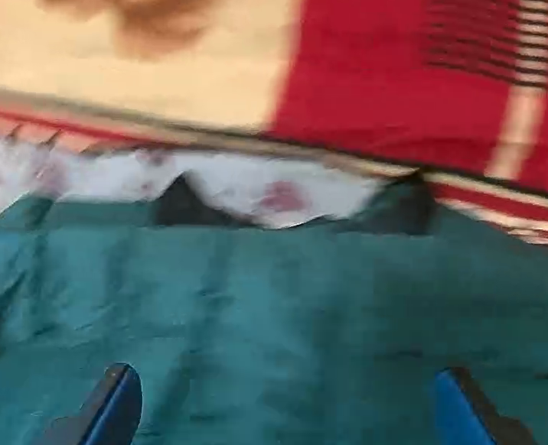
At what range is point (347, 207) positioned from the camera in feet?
0.969

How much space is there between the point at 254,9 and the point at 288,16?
2.2 cm

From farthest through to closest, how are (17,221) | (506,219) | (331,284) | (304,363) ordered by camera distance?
(17,221), (506,219), (331,284), (304,363)

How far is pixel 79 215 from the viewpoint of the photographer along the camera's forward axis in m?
0.306

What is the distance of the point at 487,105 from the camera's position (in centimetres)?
24.7

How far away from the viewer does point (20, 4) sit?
0.304 metres

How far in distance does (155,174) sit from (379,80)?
161 mm

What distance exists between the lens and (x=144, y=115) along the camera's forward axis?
295 millimetres

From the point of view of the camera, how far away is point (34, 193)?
1.059 ft

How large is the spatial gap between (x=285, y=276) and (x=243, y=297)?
19 mm

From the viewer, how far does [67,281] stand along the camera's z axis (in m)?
0.203

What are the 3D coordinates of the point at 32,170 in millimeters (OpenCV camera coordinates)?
(-192, -43, 341)

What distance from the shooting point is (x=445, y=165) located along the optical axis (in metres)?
0.264

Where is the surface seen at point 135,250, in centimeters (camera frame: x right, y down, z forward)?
(-6.3, 1.2, 20.8)

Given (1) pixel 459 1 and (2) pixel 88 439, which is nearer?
(2) pixel 88 439

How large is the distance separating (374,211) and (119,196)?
0.183 m

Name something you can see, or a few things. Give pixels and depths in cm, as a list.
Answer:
- jacket (314, 318): 17.1 cm

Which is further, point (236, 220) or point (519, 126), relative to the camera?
point (236, 220)
